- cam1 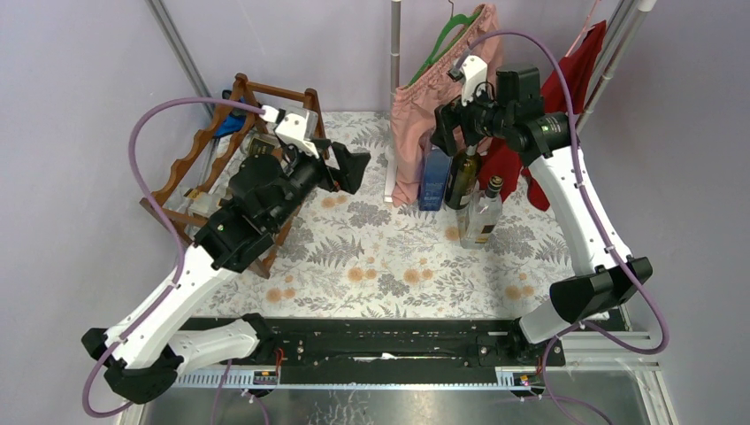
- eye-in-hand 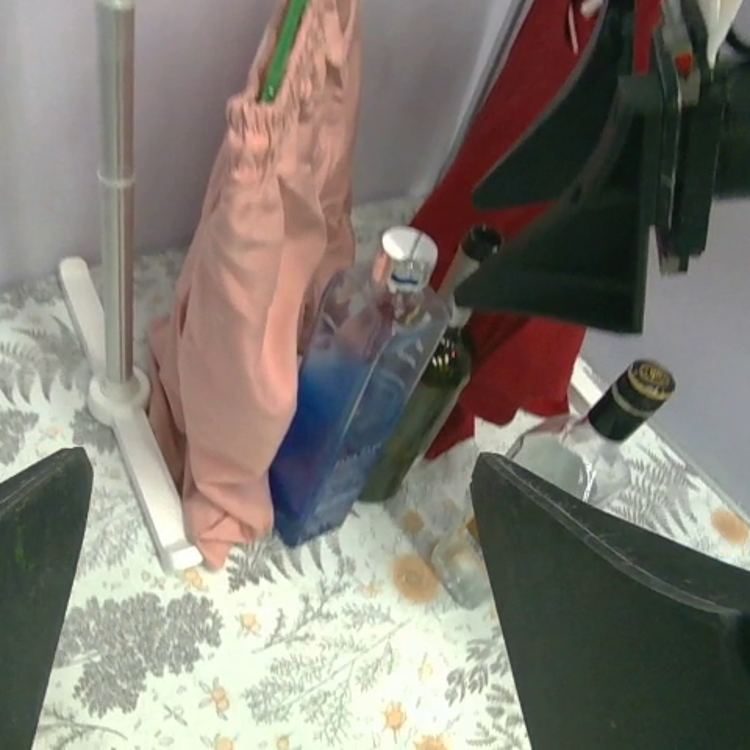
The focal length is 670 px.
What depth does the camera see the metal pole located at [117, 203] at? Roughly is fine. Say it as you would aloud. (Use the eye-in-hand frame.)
eighteen inches
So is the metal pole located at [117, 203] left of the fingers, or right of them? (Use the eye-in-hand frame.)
left
